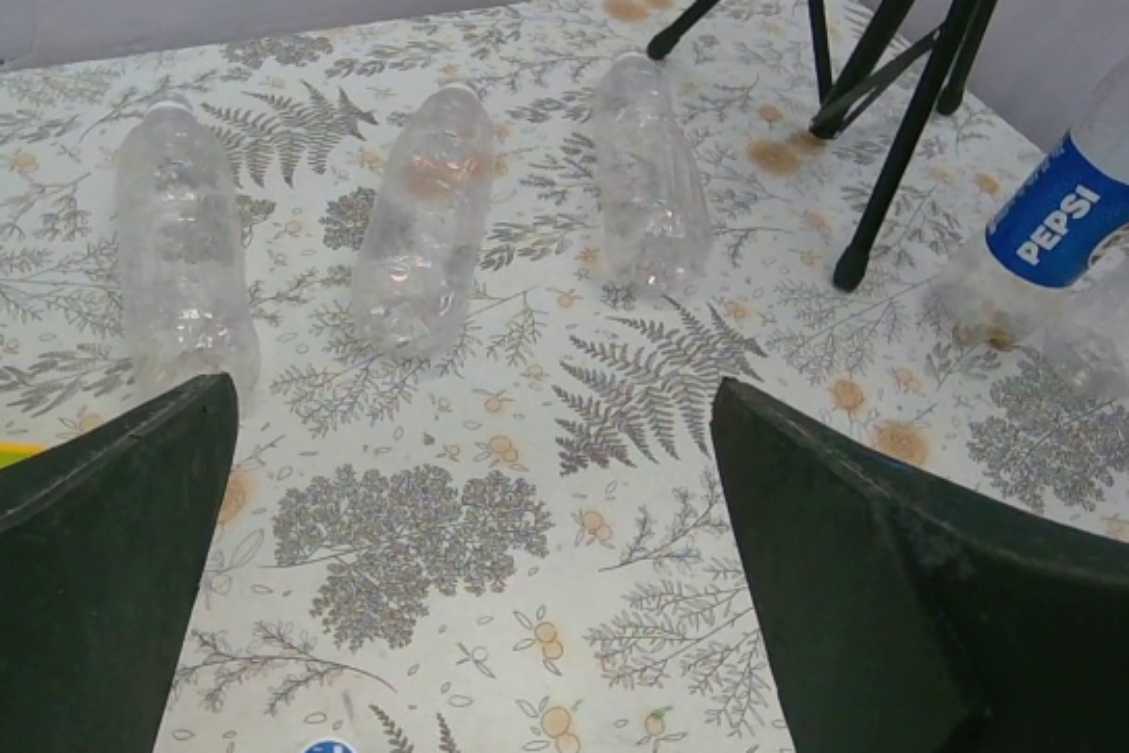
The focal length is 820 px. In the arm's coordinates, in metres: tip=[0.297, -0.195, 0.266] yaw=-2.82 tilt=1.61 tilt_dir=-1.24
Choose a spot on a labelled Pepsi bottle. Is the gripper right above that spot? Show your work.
Labelled Pepsi bottle: pixel (1096, 184)
Going straight down, the gripper lands at: (383, 743)
Error right in the picture ≈ 0.332 m
Error up in the picture ≈ 0.237 m
Picture right, in the arm's axes = (cos(yaw), sin(yaw)) = (cos(-2.82), sin(-2.82)) = (-0.949, -0.316)
Picture up, in the arm's axes = (-sin(yaw), cos(yaw)) = (0.316, -0.949)
Move = error right · picture right + error up · picture up = 0.332 · (-0.949, -0.316) + 0.237 · (0.316, -0.949) = (-0.240, -0.330) m
Goal = tip + move = (0.297, -0.195) + (-0.240, -0.330) = (0.057, -0.525) m
Length of the move = √((-0.240)² + (-0.330)²) = 0.408 m
Lined up (within 0.02 m)? 0.408 ≥ 0.02, so no
